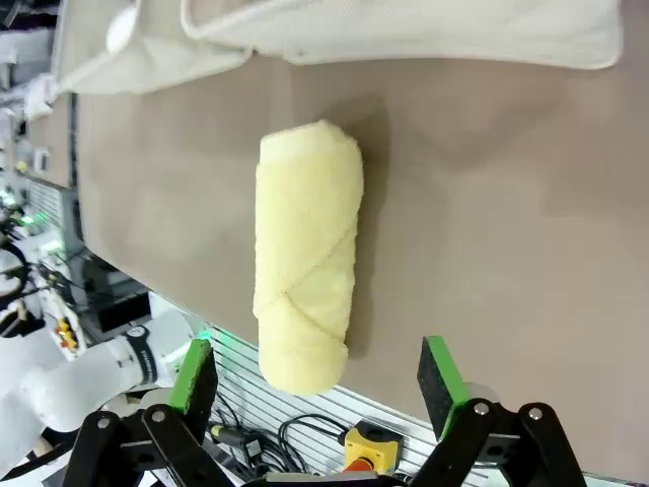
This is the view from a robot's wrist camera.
The depth offset of point (x=187, y=317) relative to point (x=312, y=207) is 20 inches.
In camera coordinates, point (x=354, y=404) has a depth of 22 inches.
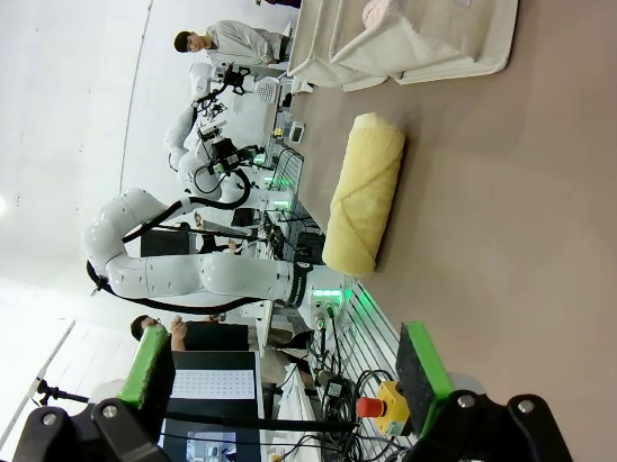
The depth offset of point (x=127, y=29) relative to point (x=607, y=416) is 138 inches.
In camera coordinates, point (x=334, y=143) has a depth of 36 inches.
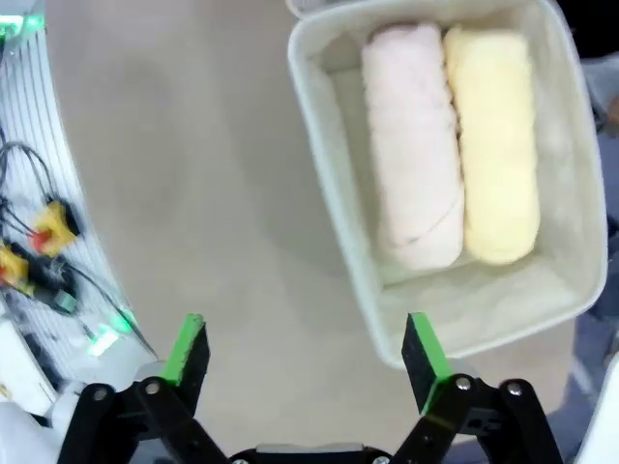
The depth offset of point (x=27, y=275) relative to point (x=282, y=60) is 11 inches.
In camera coordinates, point (x=97, y=142) has a depth of 15 inches.
